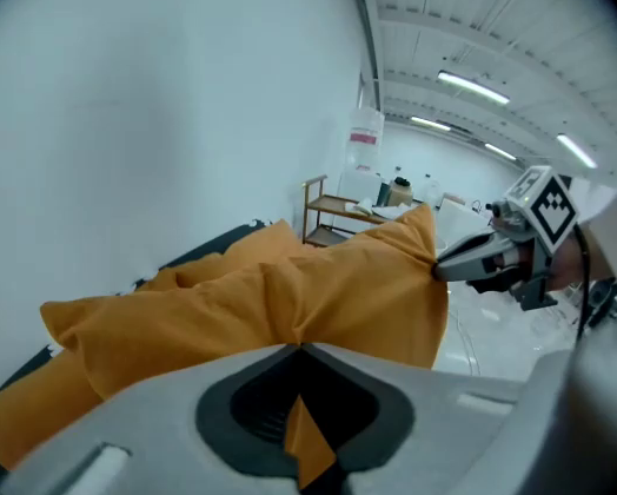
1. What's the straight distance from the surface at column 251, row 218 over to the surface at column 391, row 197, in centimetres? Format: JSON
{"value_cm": 420.1}
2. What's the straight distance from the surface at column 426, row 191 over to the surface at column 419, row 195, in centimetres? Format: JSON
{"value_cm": 25.0}
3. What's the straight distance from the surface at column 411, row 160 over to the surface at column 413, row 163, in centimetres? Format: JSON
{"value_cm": 10.1}
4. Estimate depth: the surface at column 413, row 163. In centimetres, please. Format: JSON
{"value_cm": 481.7}
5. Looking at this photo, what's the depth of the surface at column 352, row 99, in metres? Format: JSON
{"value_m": 1.663}
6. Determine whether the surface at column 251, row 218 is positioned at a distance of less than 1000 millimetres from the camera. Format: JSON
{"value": true}
